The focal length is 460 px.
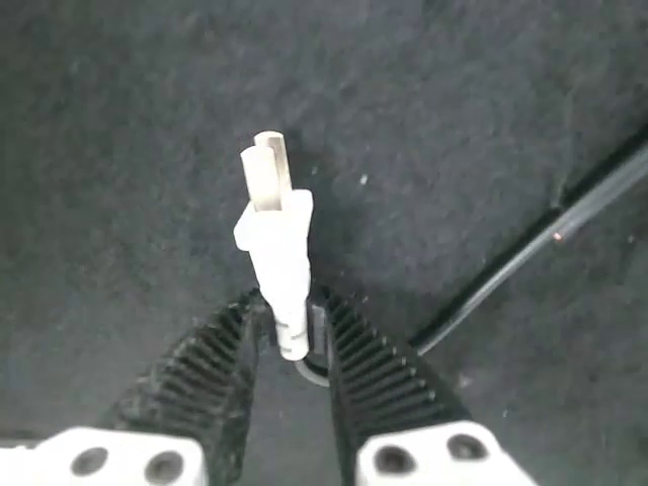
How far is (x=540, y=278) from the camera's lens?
4.66 inches

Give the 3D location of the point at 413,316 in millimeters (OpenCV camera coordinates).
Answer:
(26, 22, 125)

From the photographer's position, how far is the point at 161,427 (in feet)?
0.262

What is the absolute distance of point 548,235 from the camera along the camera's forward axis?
4.43 inches

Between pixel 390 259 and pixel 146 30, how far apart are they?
2.97 inches

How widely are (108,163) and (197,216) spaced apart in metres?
0.023

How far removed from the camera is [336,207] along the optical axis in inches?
4.36

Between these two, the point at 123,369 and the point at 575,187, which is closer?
the point at 575,187

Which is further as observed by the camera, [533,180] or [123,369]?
[123,369]

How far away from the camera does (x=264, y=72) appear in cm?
9.7

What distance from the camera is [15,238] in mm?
119

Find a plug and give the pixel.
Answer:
[275,238]

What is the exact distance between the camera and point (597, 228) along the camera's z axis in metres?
0.111

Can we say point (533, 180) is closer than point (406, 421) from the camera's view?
No

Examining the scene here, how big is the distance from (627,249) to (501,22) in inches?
2.55

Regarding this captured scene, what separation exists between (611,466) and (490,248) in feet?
0.317

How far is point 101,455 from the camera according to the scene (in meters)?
0.073

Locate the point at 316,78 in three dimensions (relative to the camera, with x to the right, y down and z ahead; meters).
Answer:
(0.000, -0.033, 0.097)
